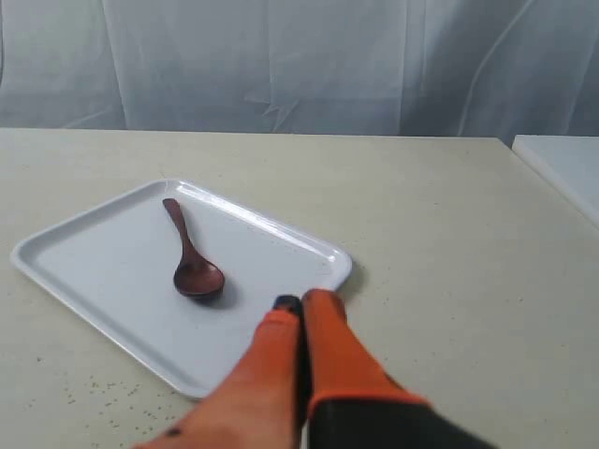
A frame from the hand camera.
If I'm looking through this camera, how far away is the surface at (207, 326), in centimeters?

roughly 36.0 centimeters

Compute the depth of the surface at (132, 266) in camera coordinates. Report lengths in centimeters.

roughly 41.6 centimeters

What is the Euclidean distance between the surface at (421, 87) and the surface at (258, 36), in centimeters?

roughly 28.6 centimeters

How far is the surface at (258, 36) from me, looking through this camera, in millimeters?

roughly 738 millimeters

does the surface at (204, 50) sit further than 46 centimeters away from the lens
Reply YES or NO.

YES

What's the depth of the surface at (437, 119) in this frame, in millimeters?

roughly 820 millimeters

